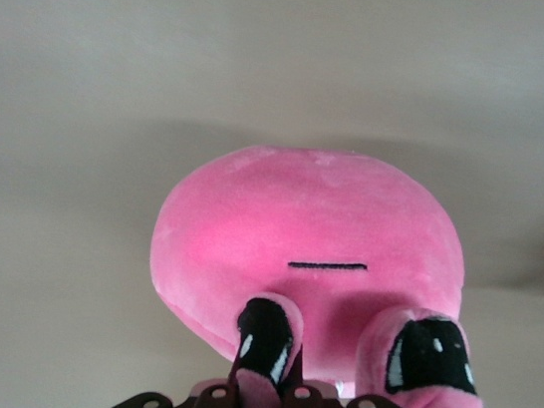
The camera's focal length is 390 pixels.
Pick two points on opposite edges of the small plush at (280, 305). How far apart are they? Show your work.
Real size ≈ 15.0 cm
Edge pixels: (179, 319), (462, 282)
Size in pixels = √((462 - 179)² + (319 - 282)²) = 285 px
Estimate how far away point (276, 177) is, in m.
0.210
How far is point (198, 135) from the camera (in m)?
0.401
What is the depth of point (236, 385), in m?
0.124
